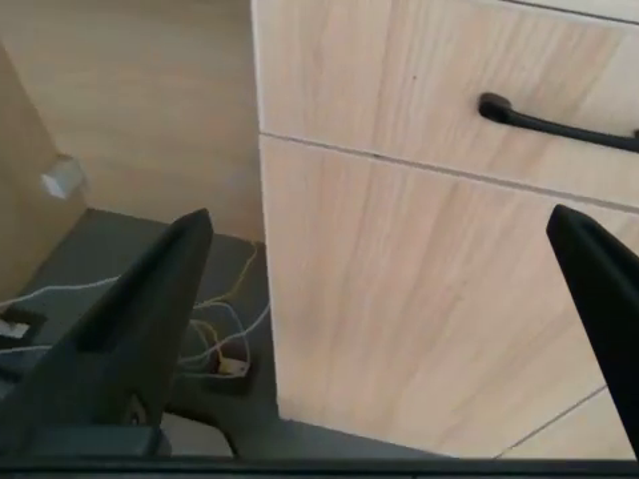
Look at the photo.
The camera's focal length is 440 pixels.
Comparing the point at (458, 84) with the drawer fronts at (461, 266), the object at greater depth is the drawer fronts at (461, 266).
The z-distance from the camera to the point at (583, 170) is 30.7 cm.
